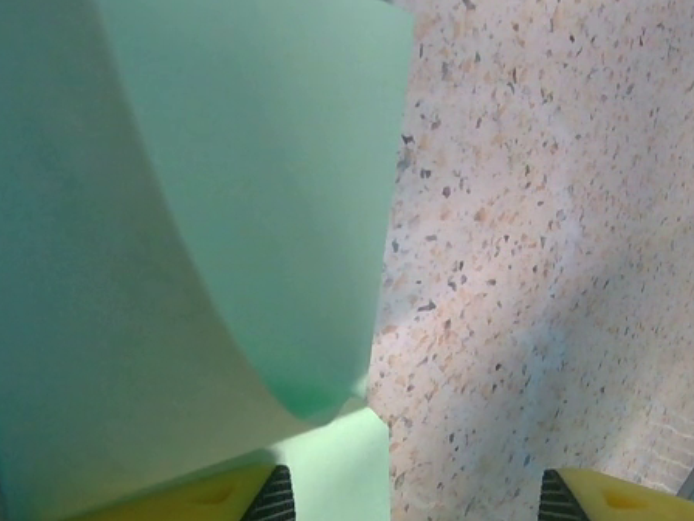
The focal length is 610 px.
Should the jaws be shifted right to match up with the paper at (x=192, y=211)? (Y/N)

N.

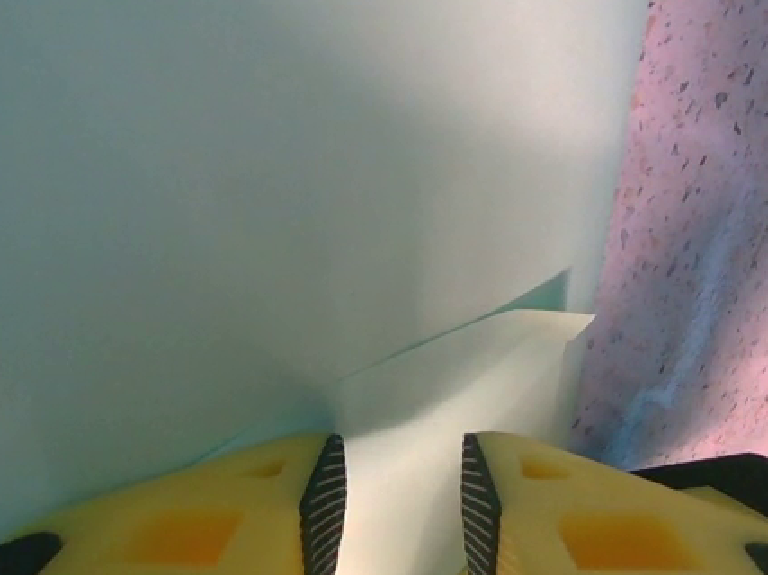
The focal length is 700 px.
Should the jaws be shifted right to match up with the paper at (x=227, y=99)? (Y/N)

N.

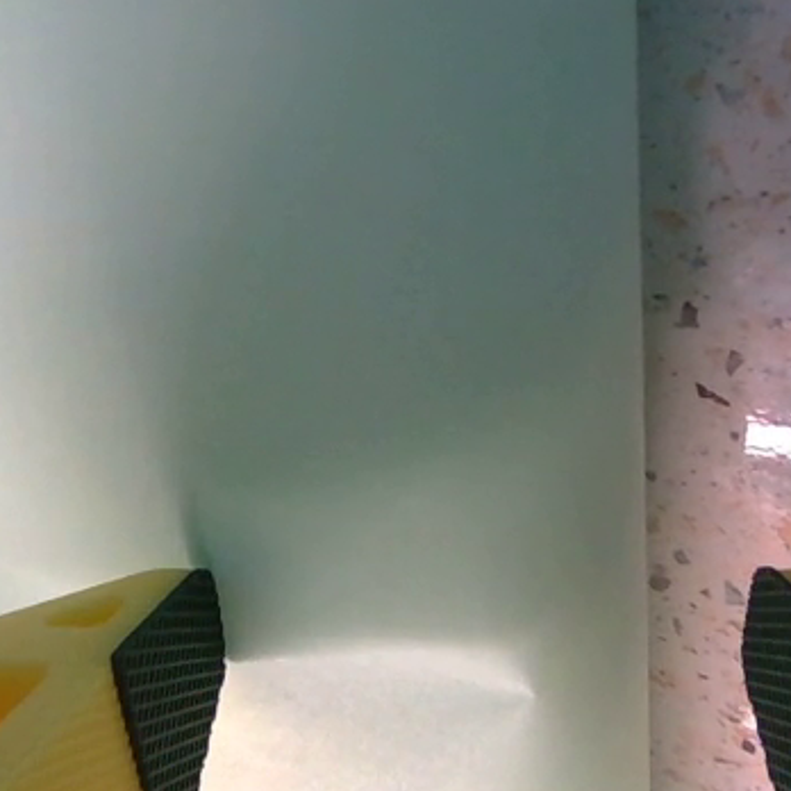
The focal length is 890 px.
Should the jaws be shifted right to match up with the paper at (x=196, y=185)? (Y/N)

N.

